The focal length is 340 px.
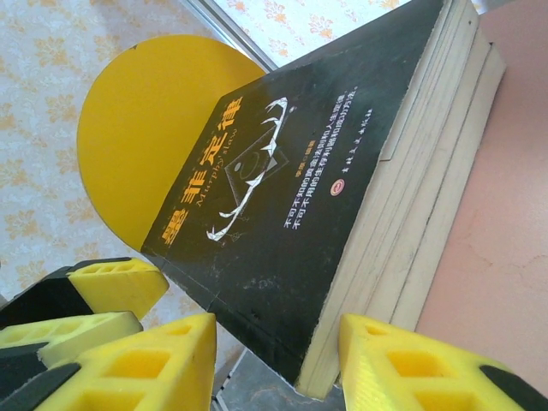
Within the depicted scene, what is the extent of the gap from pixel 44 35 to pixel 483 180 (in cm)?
71.1

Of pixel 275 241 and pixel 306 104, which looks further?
pixel 306 104

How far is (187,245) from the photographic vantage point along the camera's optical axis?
191 mm

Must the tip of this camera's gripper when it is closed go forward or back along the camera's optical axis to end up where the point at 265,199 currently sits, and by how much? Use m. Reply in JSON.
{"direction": "forward", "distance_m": 0.051}

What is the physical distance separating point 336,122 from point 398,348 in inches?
3.36

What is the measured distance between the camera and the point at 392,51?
0.405ft

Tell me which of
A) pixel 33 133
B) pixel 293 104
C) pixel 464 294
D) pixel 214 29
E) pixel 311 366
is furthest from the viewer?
pixel 214 29

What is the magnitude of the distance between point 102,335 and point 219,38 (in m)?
0.700

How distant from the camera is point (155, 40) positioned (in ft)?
0.876

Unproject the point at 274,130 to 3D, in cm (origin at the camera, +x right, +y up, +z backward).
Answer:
(-0.2, 3.7, -17.3)

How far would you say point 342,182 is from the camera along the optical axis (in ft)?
0.359

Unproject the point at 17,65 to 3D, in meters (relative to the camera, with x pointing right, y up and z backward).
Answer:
(-0.439, 0.232, -0.560)

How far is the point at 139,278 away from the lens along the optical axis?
0.215m

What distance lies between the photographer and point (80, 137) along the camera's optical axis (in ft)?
0.789

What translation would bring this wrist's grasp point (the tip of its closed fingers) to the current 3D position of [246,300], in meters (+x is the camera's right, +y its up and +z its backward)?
(-0.012, 0.000, -0.026)

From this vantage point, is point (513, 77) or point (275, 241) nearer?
point (275, 241)

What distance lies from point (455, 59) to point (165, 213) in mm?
211

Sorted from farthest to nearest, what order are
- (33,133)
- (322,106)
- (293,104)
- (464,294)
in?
(33,133)
(293,104)
(322,106)
(464,294)

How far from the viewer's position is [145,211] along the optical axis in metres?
0.265

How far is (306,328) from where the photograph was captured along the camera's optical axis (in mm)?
92

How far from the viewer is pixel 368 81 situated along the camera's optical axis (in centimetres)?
12.6

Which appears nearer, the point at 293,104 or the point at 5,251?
the point at 293,104

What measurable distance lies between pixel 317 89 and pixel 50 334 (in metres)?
0.168

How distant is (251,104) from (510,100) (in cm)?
14.3

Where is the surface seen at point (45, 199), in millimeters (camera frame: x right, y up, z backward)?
(-425, 5, -608)

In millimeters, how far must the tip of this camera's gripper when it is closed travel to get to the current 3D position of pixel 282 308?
10

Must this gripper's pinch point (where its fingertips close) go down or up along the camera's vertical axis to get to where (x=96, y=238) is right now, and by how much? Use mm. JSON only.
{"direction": "down", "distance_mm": 36}
